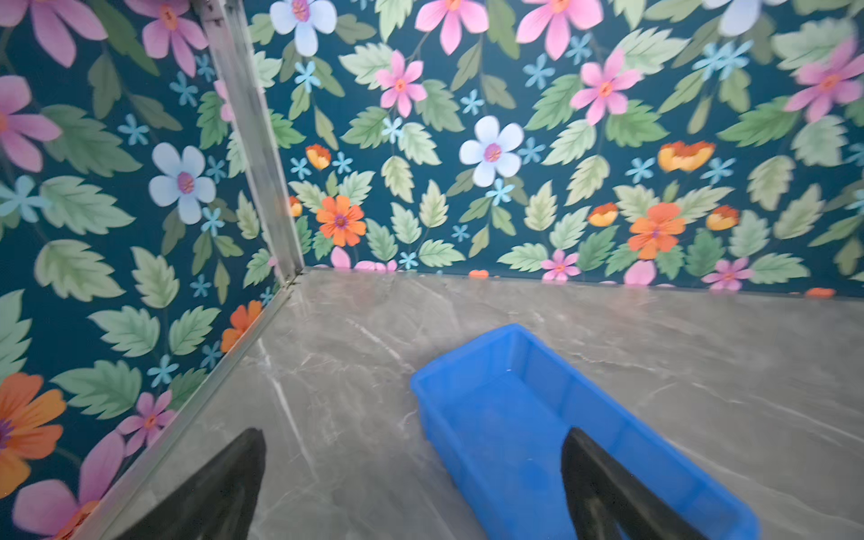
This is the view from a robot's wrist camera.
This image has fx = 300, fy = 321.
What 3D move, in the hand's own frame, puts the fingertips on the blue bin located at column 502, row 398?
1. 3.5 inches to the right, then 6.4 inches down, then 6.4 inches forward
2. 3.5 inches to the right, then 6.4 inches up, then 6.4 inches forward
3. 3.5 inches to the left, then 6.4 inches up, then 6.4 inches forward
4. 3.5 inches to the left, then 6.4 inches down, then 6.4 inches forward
1. 3.5 inches to the right, then 6.4 inches down, then 6.4 inches forward
